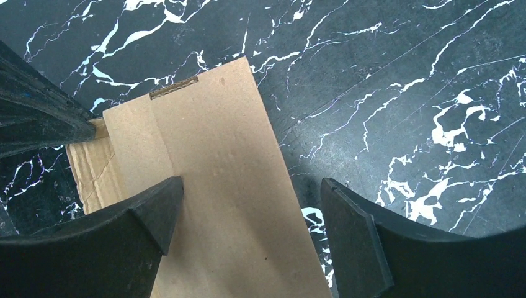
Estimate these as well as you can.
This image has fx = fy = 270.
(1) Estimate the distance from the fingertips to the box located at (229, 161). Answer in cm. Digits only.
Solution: 1.6
